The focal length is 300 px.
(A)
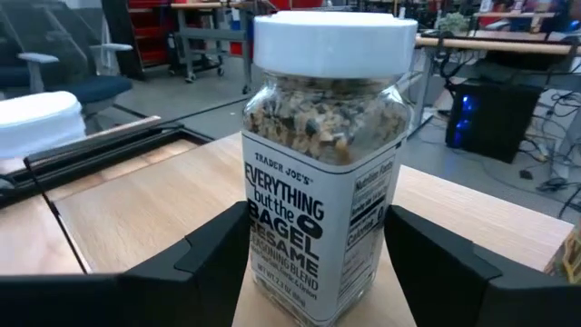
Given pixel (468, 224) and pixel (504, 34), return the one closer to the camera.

pixel (468, 224)

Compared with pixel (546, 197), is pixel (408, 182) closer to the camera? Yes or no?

yes

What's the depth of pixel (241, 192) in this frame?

7.7 in

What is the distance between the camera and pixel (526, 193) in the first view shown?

67.0 in

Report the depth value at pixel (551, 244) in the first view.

5.9 in

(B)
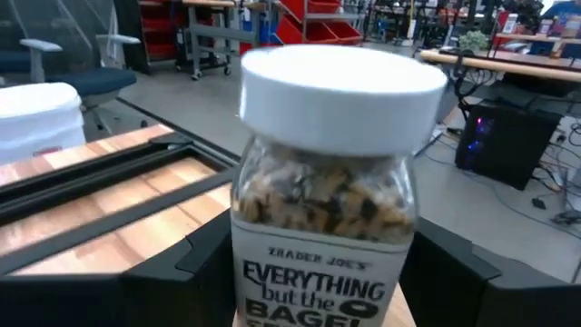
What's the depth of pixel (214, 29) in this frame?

131.9 in

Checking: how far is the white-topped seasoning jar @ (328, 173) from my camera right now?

2.4 in

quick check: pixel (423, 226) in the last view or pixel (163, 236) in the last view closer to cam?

pixel (423, 226) in the last view

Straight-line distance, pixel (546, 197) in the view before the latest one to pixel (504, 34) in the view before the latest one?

40.6 in

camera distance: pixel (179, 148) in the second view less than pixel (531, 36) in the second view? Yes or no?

yes

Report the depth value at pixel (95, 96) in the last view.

80.3 in

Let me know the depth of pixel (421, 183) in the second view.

76.7 in

